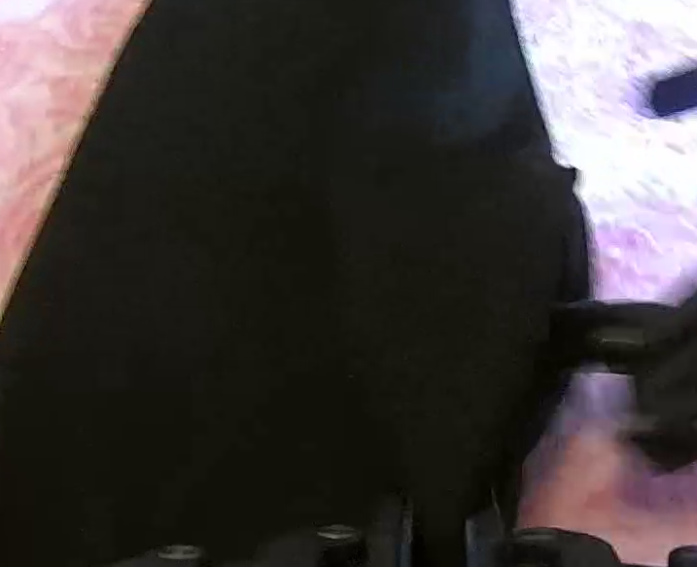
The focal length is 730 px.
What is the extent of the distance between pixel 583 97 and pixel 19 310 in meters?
0.238

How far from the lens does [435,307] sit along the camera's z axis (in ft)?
0.627

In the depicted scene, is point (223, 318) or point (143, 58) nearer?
point (223, 318)

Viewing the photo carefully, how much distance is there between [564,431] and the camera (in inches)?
7.82

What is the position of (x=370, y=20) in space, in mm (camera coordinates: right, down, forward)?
(7, -106, 278)

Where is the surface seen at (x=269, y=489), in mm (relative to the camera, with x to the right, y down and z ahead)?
(-20, 50, 172)

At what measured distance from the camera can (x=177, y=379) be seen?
196 mm

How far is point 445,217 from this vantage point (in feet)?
0.697

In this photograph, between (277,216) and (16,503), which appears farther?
(277,216)

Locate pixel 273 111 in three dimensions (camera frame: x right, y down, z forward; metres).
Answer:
(-0.027, -0.061, 0.252)

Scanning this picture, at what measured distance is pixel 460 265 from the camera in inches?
7.83

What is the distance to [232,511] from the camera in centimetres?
17.1

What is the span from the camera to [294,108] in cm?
25.2

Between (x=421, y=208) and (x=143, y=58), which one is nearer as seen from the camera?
(x=421, y=208)

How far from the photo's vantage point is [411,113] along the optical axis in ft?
0.792

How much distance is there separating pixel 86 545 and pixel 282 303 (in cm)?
8.6

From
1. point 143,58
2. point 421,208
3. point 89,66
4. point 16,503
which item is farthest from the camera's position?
point 89,66

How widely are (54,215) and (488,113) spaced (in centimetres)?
15.2

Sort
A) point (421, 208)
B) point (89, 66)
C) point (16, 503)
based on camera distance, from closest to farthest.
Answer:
point (16, 503) → point (421, 208) → point (89, 66)

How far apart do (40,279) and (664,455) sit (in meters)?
0.188

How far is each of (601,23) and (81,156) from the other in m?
0.250

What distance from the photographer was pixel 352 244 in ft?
0.697
